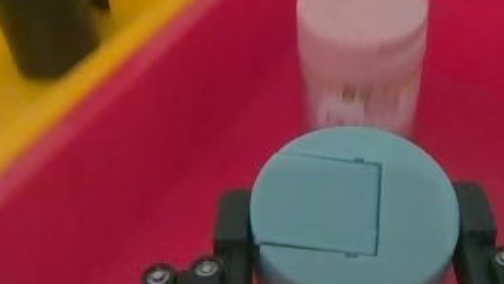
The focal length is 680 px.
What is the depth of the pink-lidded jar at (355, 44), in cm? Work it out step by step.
Physical size: about 4.9 cm
Edges: (296, 39), (425, 52)
Size in pixels = sqrt((425 - 296)^2 + (52 - 39)^2) = 130 px
Depth = focal length * physical size / size in pixels = 680 * 4.9 / 130 = 25.6 cm
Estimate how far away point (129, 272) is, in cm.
26.4
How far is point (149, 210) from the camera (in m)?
0.283
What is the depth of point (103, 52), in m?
0.257
